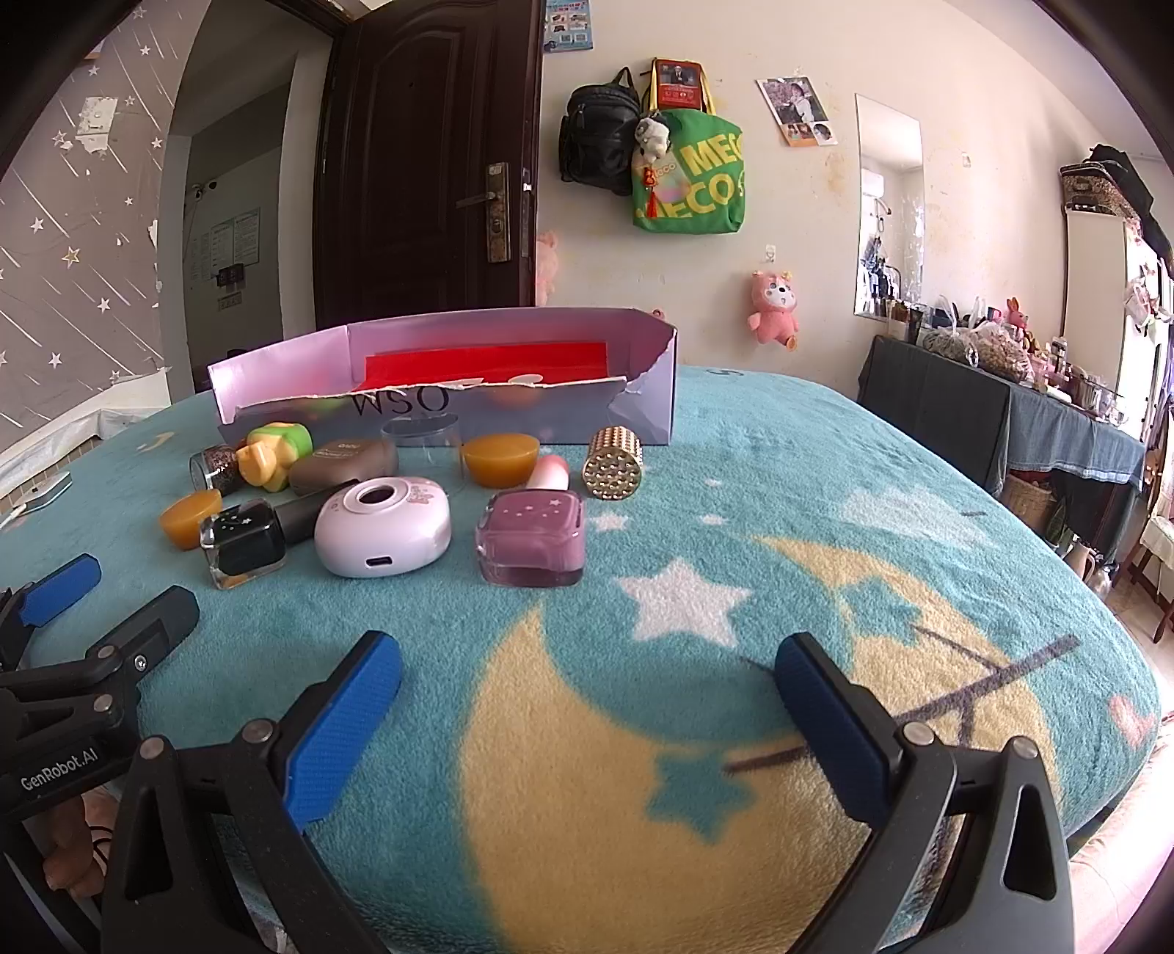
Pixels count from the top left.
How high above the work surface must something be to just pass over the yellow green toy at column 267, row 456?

3.2 cm.

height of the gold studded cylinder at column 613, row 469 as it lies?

2.3 cm.

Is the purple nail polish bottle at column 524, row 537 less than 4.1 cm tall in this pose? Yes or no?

Yes.

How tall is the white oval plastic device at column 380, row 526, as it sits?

2.3 cm.

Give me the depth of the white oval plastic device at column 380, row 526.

13.3 cm.

